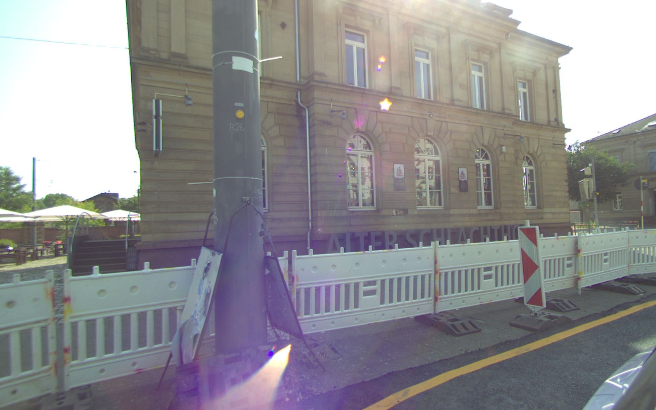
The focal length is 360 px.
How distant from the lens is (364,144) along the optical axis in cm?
1406

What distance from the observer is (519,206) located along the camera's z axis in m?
17.7

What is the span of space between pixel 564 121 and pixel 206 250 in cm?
1972

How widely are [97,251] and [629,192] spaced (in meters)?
49.8

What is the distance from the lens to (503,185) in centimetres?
1652

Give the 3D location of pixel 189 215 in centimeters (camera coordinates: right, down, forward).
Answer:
(-410, 28, 1069)

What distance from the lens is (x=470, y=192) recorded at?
15488 millimetres

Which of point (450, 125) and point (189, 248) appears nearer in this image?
point (189, 248)

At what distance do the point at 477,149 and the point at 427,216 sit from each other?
4322 mm

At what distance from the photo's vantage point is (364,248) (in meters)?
12.2

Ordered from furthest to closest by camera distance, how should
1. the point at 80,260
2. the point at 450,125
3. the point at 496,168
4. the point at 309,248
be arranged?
the point at 496,168 > the point at 450,125 > the point at 309,248 > the point at 80,260

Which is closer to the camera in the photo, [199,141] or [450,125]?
[199,141]

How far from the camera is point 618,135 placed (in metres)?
40.7

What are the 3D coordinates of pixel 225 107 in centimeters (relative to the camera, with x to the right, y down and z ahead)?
(-92, -84, 322)

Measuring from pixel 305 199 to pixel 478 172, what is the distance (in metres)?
9.16

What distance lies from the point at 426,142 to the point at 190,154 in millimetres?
9245

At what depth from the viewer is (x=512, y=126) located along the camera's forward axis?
17.0 meters

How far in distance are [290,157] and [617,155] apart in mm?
40614

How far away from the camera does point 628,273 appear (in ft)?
24.8

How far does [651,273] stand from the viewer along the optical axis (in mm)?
8049

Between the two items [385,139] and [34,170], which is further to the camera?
[34,170]

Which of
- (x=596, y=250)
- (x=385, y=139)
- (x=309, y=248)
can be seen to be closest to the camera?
(x=596, y=250)

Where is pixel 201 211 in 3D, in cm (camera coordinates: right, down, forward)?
(-379, 18, 1085)
